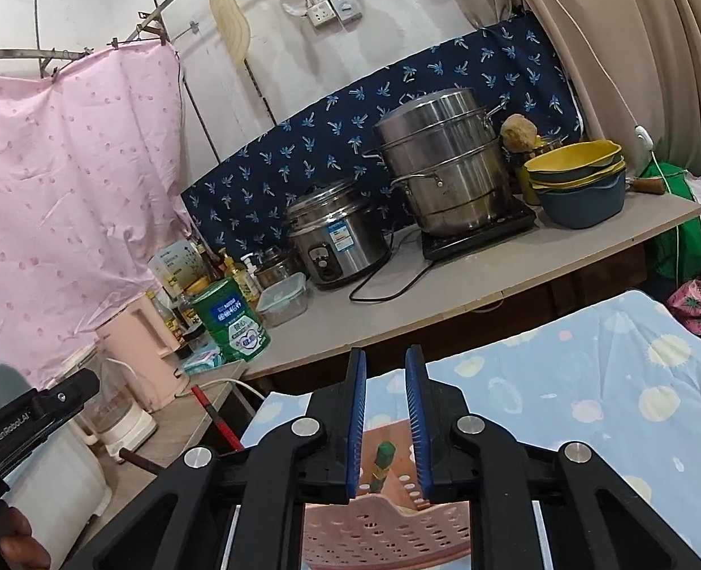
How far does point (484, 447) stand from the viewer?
67mm

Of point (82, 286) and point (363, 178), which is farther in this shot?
point (363, 178)

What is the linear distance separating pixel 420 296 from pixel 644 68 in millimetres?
1000

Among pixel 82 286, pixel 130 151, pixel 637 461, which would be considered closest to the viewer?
pixel 637 461

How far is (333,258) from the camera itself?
36.29 inches

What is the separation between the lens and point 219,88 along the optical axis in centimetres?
115.6

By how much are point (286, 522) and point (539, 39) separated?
48.05 inches

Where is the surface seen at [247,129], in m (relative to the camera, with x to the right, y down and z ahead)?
(-0.406, -0.586, 1.210)

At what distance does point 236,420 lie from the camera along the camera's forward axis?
0.750 m

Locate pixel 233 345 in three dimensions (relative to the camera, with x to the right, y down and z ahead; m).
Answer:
(-0.276, 0.143, 0.785)

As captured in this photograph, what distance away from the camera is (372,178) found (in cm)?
111.3

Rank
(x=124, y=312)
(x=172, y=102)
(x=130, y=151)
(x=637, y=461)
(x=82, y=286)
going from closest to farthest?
(x=637, y=461), (x=124, y=312), (x=82, y=286), (x=130, y=151), (x=172, y=102)

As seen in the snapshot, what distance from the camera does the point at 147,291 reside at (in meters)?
1.020

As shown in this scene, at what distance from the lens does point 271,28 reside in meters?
1.034

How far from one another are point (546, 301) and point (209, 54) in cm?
145.0

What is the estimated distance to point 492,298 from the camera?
57.9cm

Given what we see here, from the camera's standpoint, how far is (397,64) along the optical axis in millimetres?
933

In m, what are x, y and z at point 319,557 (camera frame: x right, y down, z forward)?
(-0.035, 0.250, 0.249)

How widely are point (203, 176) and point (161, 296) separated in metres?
0.471

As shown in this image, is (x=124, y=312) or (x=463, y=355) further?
(x=124, y=312)

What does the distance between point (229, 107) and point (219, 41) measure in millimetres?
297

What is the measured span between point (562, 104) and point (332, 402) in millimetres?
1084

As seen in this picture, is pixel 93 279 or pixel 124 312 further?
pixel 93 279
